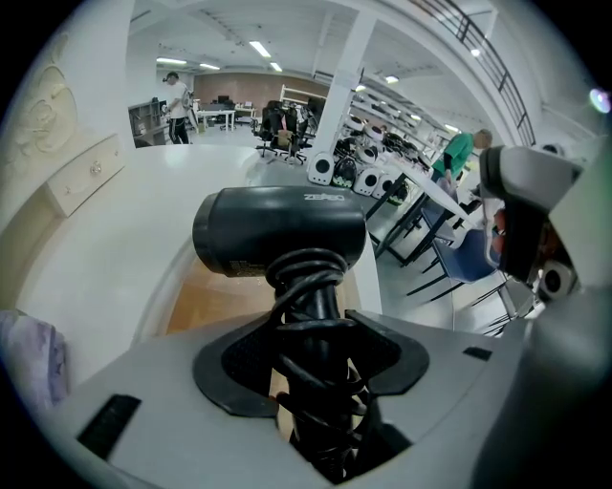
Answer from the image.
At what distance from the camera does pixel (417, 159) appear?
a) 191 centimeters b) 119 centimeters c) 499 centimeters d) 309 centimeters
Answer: a
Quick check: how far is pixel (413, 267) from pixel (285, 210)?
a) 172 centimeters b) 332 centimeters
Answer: a
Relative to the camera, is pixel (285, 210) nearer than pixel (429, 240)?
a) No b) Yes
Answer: b
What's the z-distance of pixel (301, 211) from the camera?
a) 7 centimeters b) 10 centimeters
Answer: b
